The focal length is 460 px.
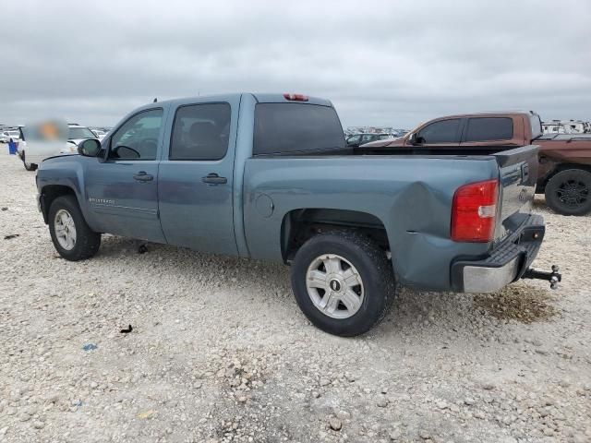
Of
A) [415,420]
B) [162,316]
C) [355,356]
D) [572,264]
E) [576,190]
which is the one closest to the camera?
[415,420]

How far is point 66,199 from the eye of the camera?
532 centimetres

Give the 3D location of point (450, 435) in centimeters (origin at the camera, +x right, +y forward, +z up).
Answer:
(83, 245, -115)

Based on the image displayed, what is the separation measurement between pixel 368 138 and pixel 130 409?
592 inches

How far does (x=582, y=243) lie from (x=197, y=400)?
219 inches

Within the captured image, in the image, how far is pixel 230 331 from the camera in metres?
3.64

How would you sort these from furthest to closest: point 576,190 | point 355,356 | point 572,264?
point 576,190
point 572,264
point 355,356

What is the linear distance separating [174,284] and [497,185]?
3225mm

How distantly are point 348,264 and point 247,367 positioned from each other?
40.2 inches

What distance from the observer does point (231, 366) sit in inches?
123

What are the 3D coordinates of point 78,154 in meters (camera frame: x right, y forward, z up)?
(-2.37, 5.00, 0.73)

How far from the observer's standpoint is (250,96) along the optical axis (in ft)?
12.9

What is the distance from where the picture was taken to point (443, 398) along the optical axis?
9.07ft

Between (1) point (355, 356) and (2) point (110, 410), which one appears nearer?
(2) point (110, 410)

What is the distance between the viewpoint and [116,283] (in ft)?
15.4

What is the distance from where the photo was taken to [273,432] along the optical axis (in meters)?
2.50

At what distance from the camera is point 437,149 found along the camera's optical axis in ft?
14.6

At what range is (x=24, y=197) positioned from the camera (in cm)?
1043

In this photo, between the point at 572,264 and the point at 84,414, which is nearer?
the point at 84,414

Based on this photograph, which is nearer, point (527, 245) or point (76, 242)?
point (527, 245)

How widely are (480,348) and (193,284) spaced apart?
2731 mm

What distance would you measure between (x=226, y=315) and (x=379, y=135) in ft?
44.5

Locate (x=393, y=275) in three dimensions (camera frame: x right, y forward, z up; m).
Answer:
(0.72, 3.35, -0.40)
